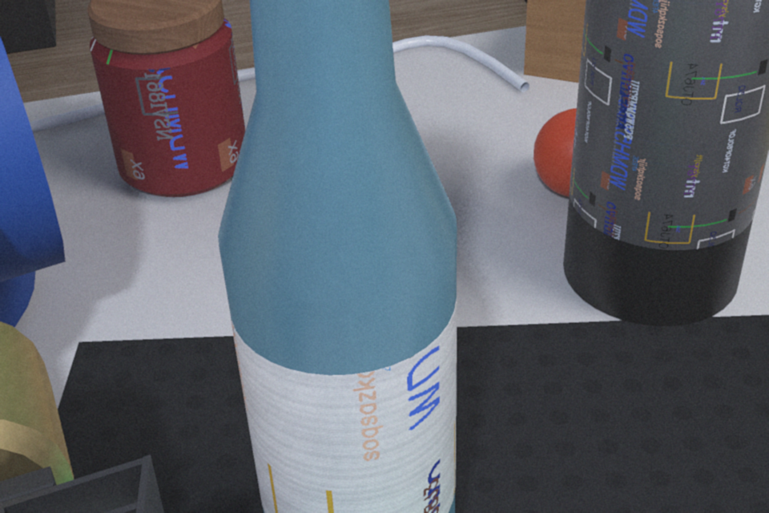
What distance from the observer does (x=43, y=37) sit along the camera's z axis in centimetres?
204.9

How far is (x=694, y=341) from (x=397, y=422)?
200 mm

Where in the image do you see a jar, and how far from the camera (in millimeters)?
(168, 92), 478 millimeters

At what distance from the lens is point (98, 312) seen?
1.485ft

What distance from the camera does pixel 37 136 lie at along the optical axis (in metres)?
0.57

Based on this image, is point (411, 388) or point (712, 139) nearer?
point (411, 388)

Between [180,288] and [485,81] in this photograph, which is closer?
[180,288]

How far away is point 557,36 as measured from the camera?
0.59 meters

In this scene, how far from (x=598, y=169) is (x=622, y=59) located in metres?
0.05

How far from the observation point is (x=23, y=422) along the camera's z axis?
0.761ft

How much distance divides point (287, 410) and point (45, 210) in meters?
0.13

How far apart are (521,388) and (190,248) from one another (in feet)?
0.57

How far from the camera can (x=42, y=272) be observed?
477mm

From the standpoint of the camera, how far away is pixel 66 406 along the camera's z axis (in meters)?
0.41

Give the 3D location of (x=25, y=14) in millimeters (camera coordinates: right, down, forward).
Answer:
(-696, -470, 2013)

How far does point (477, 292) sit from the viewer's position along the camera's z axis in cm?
45.4

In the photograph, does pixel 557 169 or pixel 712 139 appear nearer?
pixel 712 139

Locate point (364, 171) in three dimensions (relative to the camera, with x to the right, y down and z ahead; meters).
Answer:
(-0.004, -0.019, 0.230)
